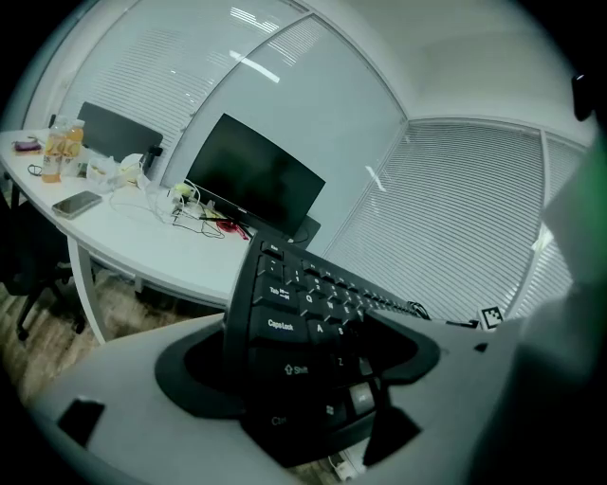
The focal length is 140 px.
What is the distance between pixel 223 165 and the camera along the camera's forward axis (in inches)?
21.82

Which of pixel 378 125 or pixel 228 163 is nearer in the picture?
pixel 228 163

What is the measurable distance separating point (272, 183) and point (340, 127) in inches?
26.25

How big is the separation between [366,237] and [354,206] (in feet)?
0.963

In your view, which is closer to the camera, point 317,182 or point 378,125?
point 317,182

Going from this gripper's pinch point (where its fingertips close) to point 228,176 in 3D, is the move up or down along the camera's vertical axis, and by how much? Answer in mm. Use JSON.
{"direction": "up", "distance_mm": 358}

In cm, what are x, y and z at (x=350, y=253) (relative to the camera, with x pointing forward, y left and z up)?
(105.4, -35.4, -8.1)

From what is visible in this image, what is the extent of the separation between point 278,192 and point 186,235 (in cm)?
45.1

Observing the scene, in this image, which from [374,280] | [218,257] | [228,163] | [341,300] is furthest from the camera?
[374,280]

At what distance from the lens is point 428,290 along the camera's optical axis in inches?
22.55

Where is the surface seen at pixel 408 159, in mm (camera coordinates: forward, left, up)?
(899, -834, 665)

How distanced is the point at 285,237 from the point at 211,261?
0.599 metres

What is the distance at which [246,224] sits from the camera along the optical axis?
32.57 inches

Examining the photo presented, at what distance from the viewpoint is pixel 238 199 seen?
63.6 centimetres

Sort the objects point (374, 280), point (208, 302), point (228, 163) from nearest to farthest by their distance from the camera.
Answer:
point (208, 302), point (228, 163), point (374, 280)

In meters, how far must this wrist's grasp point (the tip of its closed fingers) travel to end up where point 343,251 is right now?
1.046

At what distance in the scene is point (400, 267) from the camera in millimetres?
730

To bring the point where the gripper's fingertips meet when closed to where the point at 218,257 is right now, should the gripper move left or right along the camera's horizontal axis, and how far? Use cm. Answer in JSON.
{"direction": "left", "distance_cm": 28.9}

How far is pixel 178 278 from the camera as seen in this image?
26.8 centimetres

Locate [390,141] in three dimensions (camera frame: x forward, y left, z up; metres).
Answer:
(1.001, -0.767, 0.899)

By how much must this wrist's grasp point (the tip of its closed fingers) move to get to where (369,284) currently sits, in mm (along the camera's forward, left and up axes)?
(56, -74, 1)

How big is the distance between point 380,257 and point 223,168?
100.6 centimetres

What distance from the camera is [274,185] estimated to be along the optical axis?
669mm

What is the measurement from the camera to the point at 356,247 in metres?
1.034

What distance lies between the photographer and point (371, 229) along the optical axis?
98.3 centimetres

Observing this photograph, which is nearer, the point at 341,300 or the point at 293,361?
the point at 293,361

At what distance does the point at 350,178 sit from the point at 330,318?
3.679ft
